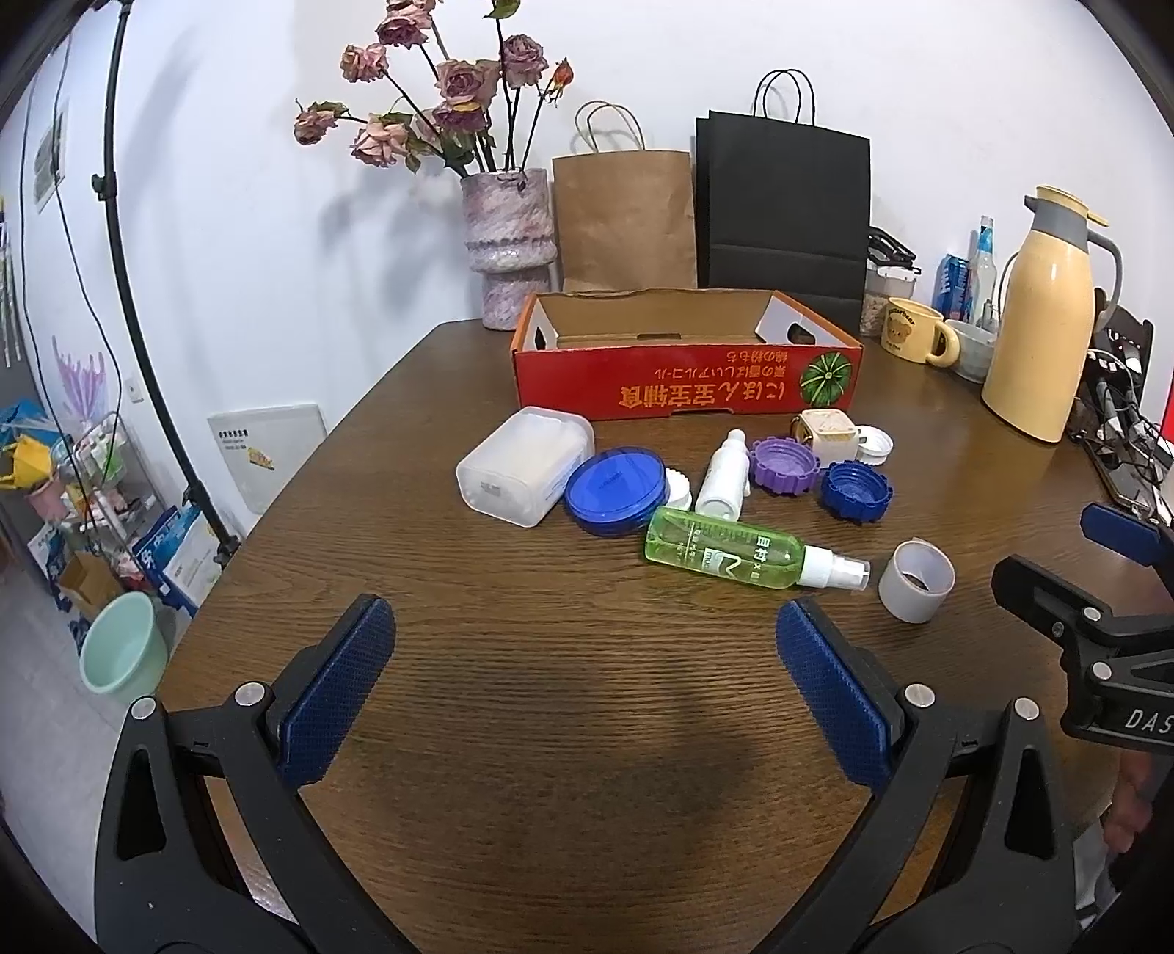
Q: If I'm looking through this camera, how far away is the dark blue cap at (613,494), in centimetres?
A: 27.3 cm
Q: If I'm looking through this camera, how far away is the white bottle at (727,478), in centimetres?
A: 27.4 cm
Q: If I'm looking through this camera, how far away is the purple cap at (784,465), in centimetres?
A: 30.6 cm
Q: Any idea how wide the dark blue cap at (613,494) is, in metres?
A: 0.065 m
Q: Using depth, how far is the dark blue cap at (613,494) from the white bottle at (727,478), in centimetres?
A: 7.3 cm
